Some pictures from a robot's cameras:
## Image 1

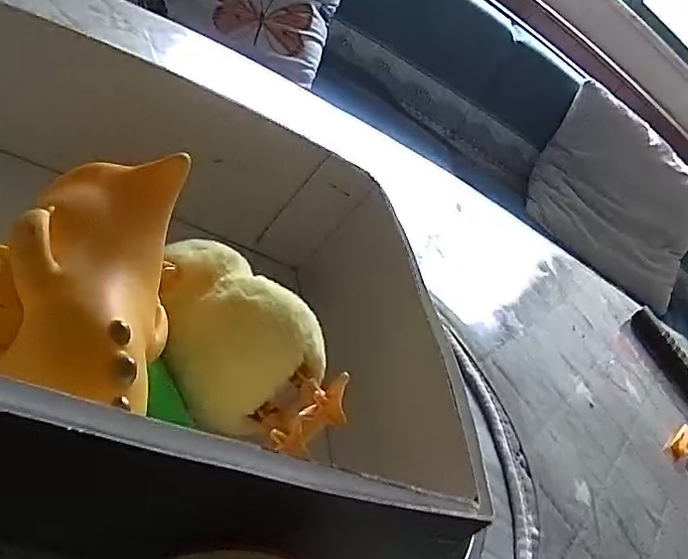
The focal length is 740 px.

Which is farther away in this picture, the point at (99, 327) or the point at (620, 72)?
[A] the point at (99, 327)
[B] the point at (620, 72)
B
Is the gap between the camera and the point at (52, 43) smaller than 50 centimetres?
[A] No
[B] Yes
B
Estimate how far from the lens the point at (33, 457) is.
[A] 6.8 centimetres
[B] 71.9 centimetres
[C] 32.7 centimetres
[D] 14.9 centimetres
D
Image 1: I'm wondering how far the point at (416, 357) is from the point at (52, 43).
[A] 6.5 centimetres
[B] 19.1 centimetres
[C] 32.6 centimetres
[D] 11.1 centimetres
B
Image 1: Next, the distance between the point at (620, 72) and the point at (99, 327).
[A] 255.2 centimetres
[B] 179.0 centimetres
A
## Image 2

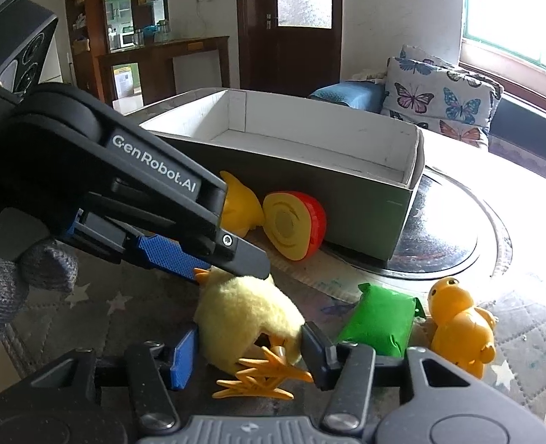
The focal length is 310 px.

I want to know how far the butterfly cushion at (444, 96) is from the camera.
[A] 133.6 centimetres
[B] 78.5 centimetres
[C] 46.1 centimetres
A
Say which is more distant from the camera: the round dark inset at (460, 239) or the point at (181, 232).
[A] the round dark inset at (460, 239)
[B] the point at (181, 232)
A
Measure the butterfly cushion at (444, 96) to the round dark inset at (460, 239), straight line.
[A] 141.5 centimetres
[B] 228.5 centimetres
A
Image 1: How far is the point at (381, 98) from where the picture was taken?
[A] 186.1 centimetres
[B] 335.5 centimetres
A
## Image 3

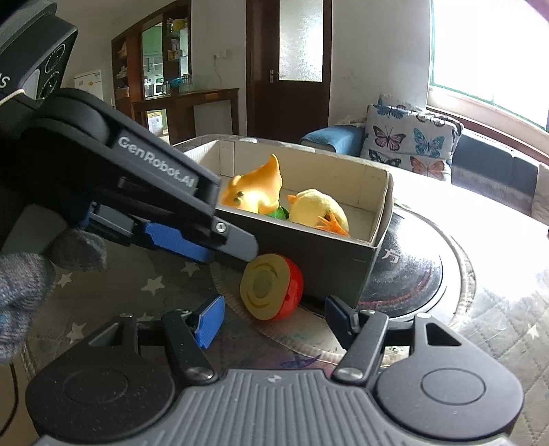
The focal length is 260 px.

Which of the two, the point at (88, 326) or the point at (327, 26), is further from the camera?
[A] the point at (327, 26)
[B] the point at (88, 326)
A
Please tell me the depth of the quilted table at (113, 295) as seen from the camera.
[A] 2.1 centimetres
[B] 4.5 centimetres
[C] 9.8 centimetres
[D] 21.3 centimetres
D
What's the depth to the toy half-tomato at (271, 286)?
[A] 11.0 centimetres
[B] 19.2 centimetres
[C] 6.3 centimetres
B
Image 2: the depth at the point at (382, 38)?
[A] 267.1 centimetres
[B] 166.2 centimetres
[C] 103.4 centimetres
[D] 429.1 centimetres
B
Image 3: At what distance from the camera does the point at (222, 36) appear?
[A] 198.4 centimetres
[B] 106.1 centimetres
A
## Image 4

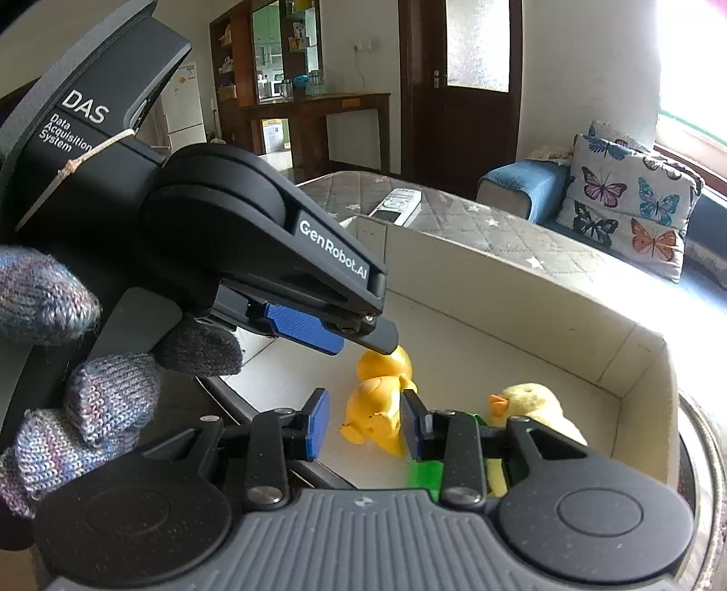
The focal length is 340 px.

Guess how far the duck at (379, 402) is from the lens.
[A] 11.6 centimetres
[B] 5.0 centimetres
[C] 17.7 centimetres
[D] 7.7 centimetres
C
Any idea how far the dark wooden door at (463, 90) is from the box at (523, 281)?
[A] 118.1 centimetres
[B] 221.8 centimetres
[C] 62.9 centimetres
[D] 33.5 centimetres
B
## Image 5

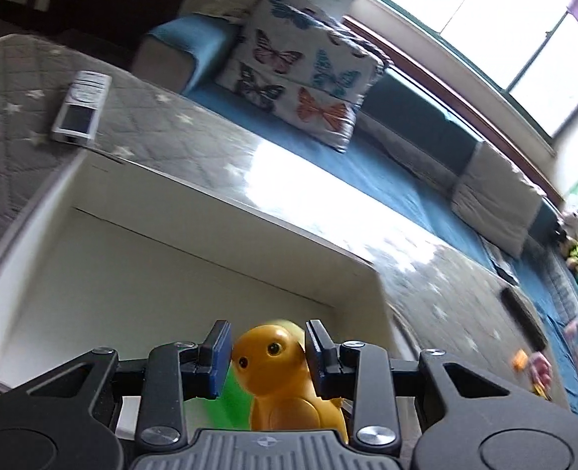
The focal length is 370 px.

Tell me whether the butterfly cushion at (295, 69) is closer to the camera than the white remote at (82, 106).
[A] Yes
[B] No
B
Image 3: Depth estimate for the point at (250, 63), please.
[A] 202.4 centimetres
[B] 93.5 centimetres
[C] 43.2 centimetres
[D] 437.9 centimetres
A
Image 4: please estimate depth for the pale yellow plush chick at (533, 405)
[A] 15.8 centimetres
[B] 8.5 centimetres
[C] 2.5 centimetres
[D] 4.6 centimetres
A
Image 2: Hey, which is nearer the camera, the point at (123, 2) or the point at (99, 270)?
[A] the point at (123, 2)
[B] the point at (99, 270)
B
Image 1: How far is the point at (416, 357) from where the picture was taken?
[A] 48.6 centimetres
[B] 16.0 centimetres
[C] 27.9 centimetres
C
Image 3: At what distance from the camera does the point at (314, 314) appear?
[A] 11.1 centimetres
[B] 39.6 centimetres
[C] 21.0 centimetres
C
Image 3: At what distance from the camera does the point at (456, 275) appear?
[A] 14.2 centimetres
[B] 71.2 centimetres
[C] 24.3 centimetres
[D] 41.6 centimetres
C
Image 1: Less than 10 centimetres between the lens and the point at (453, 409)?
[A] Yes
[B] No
B
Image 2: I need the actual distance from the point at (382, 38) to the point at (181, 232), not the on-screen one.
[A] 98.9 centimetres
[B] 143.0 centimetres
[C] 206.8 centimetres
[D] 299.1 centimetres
C
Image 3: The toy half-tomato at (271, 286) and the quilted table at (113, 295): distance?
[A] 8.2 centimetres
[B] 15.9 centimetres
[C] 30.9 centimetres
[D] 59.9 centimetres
B
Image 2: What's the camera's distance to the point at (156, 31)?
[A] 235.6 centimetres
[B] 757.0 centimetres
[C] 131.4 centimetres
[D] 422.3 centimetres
A
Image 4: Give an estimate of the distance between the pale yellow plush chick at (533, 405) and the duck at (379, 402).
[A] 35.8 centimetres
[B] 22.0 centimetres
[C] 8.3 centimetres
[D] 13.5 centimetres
C
